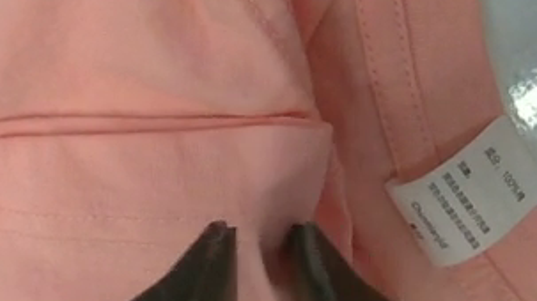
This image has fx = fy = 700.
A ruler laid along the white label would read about 34 millimetres.
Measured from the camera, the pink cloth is 148 millimetres away.
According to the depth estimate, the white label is 172 millimetres from the camera.
